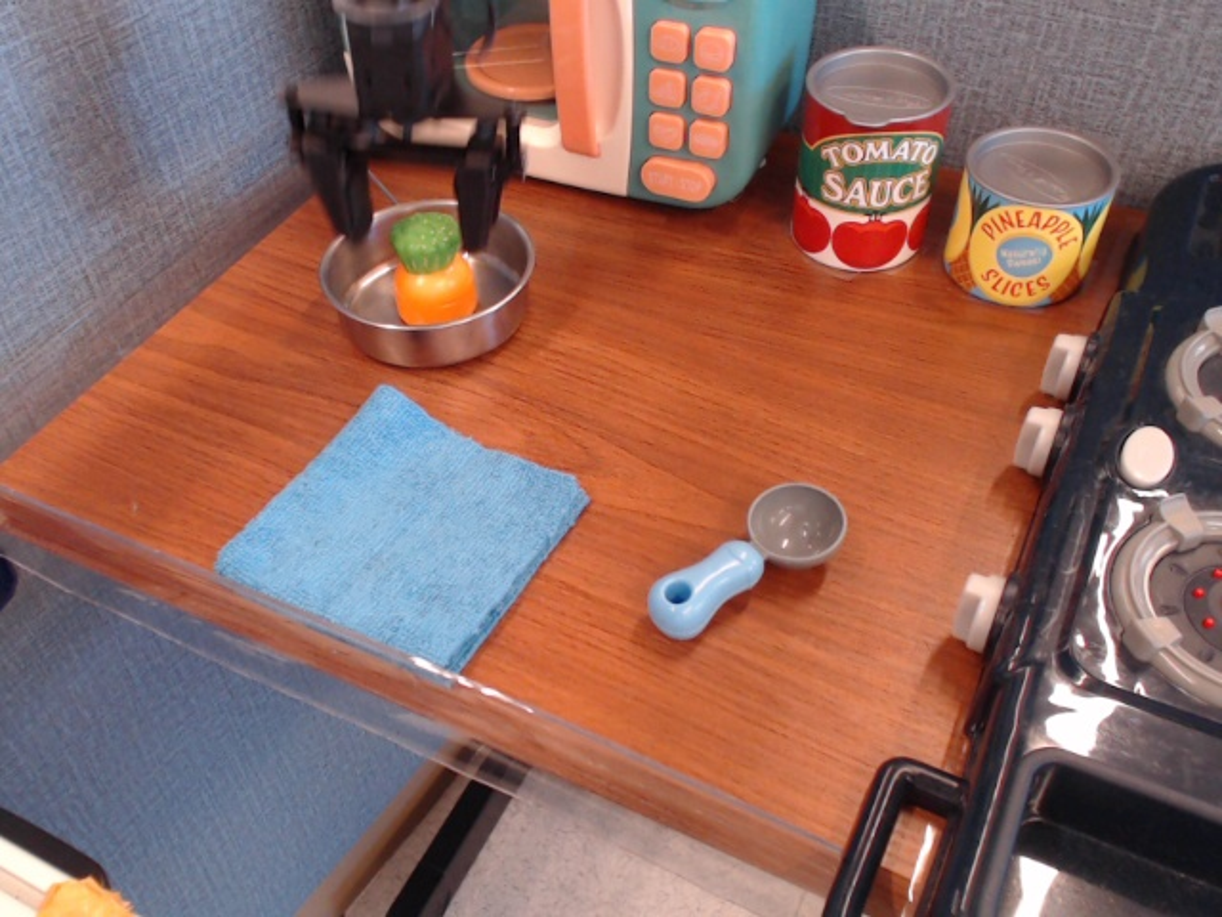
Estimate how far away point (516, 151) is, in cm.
47.8
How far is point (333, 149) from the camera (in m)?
0.478
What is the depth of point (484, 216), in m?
0.488
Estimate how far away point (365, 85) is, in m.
0.456
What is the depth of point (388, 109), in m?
0.463
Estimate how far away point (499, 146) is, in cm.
48.1
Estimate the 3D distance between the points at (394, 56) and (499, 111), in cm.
4.6
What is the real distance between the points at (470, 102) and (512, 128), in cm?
2.0
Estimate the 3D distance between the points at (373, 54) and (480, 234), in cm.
8.5
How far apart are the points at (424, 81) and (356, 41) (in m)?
0.029
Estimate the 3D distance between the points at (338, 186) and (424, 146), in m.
0.041
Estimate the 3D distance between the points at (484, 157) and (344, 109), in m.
0.059
